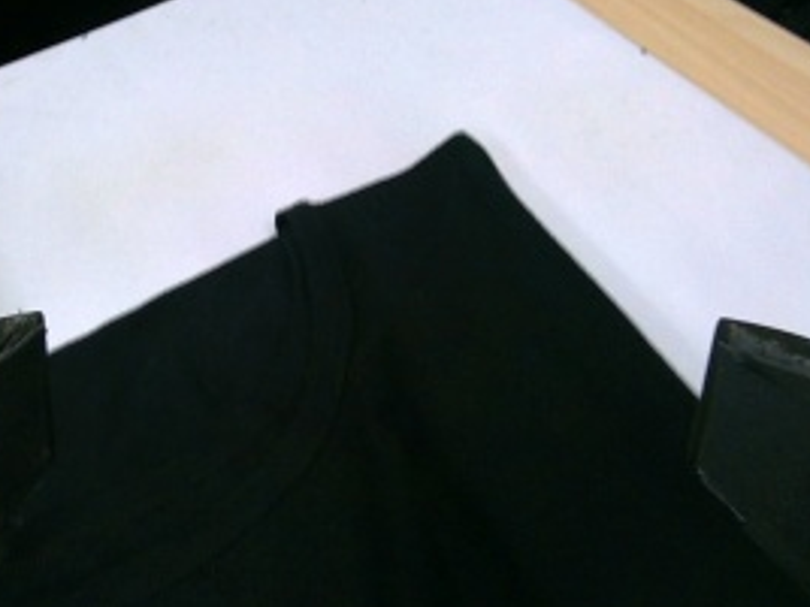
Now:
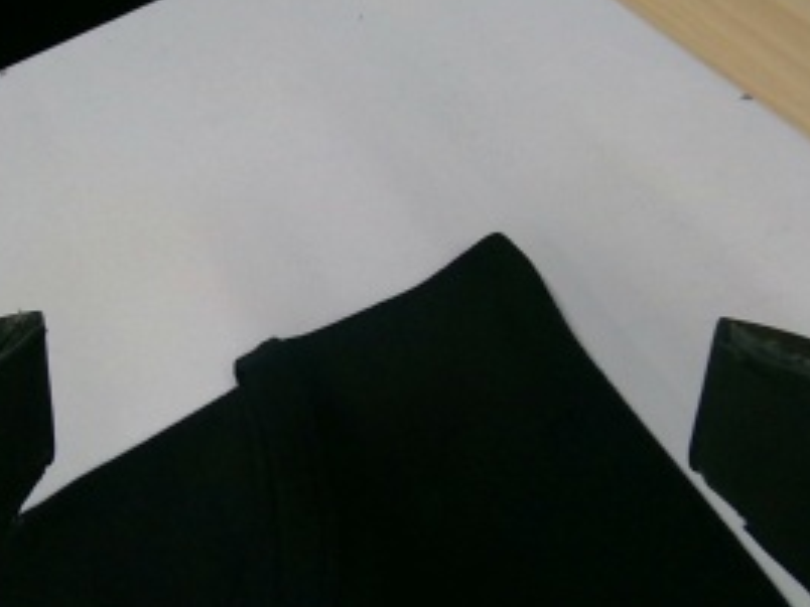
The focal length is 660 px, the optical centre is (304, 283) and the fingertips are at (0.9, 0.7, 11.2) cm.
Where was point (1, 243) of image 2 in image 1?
[93, 150]
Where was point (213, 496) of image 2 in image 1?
[260, 302]
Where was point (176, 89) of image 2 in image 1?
[222, 46]
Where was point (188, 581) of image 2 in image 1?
[241, 355]
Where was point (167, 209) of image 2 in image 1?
[220, 126]
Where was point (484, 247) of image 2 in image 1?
[452, 142]
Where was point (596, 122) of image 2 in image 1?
[535, 66]
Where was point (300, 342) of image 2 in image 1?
[324, 208]
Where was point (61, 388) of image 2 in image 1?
[143, 242]
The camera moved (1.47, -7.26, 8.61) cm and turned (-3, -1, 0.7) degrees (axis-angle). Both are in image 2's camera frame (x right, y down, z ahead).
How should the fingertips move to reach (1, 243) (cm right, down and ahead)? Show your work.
Same point in image 1: (93, 150)
Lens distortion: small
Without the rotation = (93, 150) rotated by (3, 1, -0.7) degrees = (101, 117)
Parallax in y = 117 - 243 = -126 px
Pixels from centre = 117 - 283 = -166 px
Depth = (focal length · move down - pixels from centre · move ahead) / parallax = (660 · (-7.26) - (-166) · 8.61) / (-126) = (-4791.6 - (-1429.26)) / (-126) = -3362.34 / (-126) = 26.7 cm
Right of the camera = (x - centre x) · depth / focal length = (1 - 304) · 26.7 / 660 = -12.3 cm
Down from the camera = (y - centre y) · depth / focal length = (243 - 283) · 26.7 / 660 = -1.6 cm
Offset = (right, down, depth) - fingertips = (-12.3, -1.6, 26.7) - (0.9, 0.7, 11.2) = (-13.2, -2.3, 15.5) cm
Would the fingertips close on that exact spot? no
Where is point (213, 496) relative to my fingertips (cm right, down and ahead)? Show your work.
Same point in image 1: (260, 302)
Lens distortion: small
Without the rotation = (260, 302) rotated by (3, 1, -0.7) degrees = (272, 268)
Parallax in y = 268 - 496 = -228 px
Pixels from centre = 268 - 283 = -15 px
Depth = (focal length · move down - pixels from centre · move ahead) / parallax = (660 · (-7.26) - (-15) · 8.61) / (-228) = (-4791.6 - (-129.15)) / (-228) = -4662.45 / (-228) = 20.4 cm
Right of the camera = (x - centre x) · depth / focal length = (213 - 304) · 20.4 / 660 = -2.8 cm
Down from the camera = (y - centre y) · depth / focal length = (496 - 283) · 20.4 / 660 = 6.6 cm
Offset = (right, down, depth) - fingertips = (-2.8, 6.6, 20.4) - (0.9, 0.7, 11.2) = (-3.7, 5.9, 9.2) cm
Would the fingertips close on that exact spot? no
